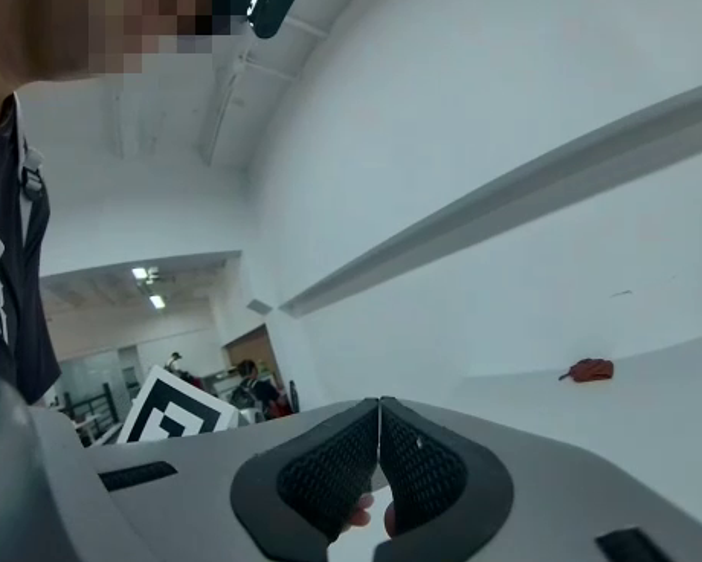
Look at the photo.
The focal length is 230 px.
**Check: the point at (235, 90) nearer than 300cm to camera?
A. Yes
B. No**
A.

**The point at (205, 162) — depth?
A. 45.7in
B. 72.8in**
B.

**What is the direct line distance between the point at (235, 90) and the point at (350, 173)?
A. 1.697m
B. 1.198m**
B.

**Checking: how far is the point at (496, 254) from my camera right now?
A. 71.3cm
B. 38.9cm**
A.

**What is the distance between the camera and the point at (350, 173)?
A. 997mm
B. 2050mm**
A.

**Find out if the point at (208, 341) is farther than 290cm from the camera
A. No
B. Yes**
B.

